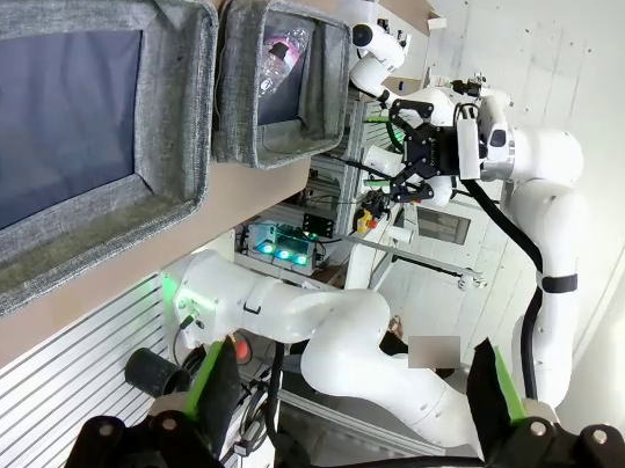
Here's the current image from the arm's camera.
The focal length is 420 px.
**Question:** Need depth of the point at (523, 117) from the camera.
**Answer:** ~9.1 feet.

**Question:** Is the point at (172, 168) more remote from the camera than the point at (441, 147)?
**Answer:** No.

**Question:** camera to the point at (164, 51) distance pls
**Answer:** ~1.3 feet.

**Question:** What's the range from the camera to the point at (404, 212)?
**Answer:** ~8.6 feet.

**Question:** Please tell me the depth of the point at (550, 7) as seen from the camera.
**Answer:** ~7.8 feet.

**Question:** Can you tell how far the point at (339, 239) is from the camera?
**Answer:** ~6.1 feet.

